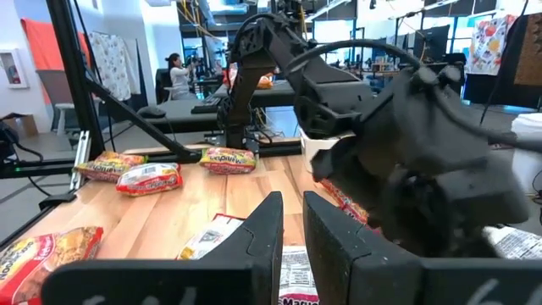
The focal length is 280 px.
Distance of the point at (x=304, y=142) from the lens?
1. 66 centimeters
2. 33 centimeters
3. 8 centimeters
4. 16 centimeters
1.
What is the direct line distance between the point at (x=351, y=124) and the point at (x=221, y=15)?
1. 1086 centimeters
2. 509 centimeters
3. 2313 centimeters
2.
I want to know how far the point at (x=341, y=104) is from the camera.
1. 27 centimeters
2. 47 centimeters
3. 82 centimeters
1.
How far is the point at (x=351, y=124) from where the picture was taken?
1. 14 centimeters
2. 24 centimeters
2.
